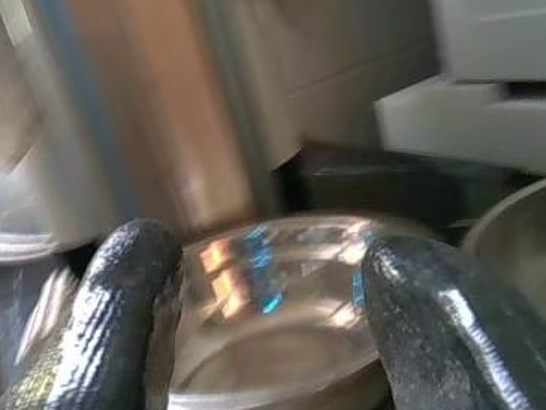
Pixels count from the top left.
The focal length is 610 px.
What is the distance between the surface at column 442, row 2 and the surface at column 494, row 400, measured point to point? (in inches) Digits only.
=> 19.2
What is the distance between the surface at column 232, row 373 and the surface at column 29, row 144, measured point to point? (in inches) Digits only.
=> 9.1
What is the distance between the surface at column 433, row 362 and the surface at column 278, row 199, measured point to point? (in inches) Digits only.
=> 11.4
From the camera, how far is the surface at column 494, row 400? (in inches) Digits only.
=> 2.5
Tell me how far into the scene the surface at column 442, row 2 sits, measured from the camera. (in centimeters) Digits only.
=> 50.2
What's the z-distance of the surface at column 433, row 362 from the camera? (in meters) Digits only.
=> 0.074
